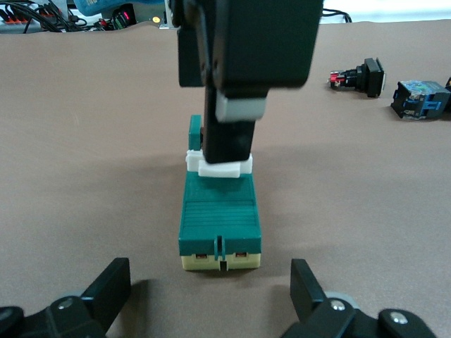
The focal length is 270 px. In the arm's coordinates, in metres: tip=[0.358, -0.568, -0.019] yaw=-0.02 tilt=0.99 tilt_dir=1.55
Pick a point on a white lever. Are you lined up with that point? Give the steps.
White lever: pixel (223, 166)
Going straight down, the gripper lands at: (210, 275)
Gap right in the image: about 0.009 m
Gap up in the image: about 0.028 m
Image right, in the arm's axes = (cos(yaw), sin(yaw)) = (cos(-0.02), sin(-0.02)) = (1.000, -0.020)
Image up, in the arm's axes = (-sin(yaw), cos(yaw)) = (0.020, 1.000)
Move = gap right * image right + gap up * image up = 0.009 * (1.000, -0.020) + 0.028 * (0.020, 1.000) = (0.010, 0.028) m
Target = tip + move = (0.358, -0.568) + (0.010, 0.028) = (0.368, -0.540) m
Distance to move = sqrt(0.010^2 + 0.028^2) = 0.030 m
Lined up (within 0.02 m)? 0.030 >= 0.02, so no
